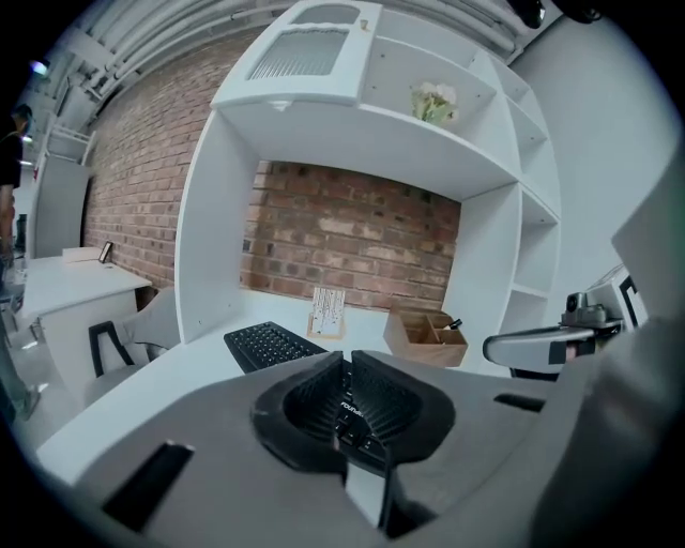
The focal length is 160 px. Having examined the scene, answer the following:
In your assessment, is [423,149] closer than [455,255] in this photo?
Yes

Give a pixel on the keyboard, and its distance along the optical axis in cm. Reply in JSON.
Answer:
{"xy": [268, 346], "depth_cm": 32.3}

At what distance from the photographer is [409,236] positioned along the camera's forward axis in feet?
1.83

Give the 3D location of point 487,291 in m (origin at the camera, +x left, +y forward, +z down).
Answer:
(-0.371, 0.336, 0.048)

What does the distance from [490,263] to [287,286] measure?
63.2cm

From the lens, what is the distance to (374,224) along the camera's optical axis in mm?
546

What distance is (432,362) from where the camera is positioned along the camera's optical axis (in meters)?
0.36

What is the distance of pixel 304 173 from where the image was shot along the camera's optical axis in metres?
0.51

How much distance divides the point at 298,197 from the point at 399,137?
37.5 cm

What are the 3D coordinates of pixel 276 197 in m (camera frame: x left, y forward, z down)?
(0.238, 0.518, -0.268)

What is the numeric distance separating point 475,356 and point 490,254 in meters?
0.27

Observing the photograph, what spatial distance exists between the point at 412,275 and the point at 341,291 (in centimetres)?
28.6

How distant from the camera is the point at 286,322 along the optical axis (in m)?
0.48

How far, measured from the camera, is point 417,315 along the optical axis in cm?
44.9

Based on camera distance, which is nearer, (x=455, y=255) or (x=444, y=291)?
(x=455, y=255)

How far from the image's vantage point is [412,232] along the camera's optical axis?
556mm

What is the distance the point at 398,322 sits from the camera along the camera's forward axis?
1.389 feet

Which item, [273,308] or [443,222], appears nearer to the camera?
[273,308]
